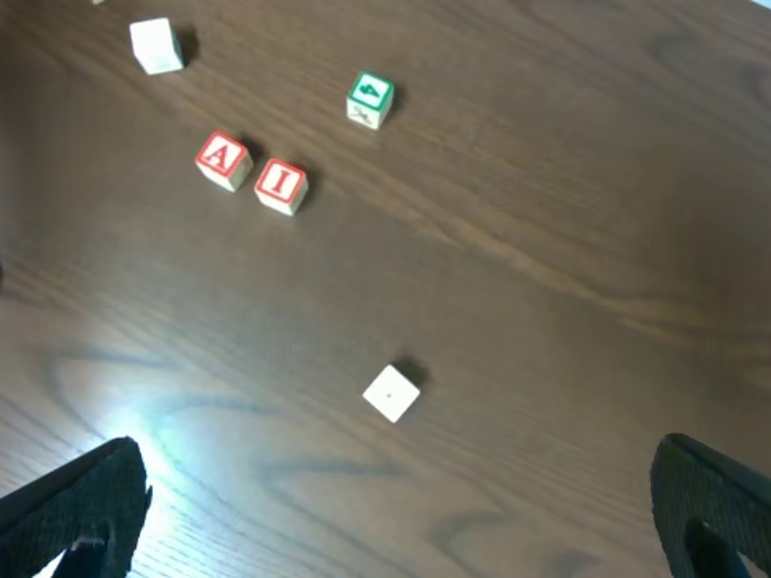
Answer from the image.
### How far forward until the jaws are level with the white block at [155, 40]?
38.7 cm.

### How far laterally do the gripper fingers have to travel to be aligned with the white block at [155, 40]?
19.2 cm to the left.

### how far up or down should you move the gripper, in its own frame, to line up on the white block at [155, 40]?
7.8 cm up.

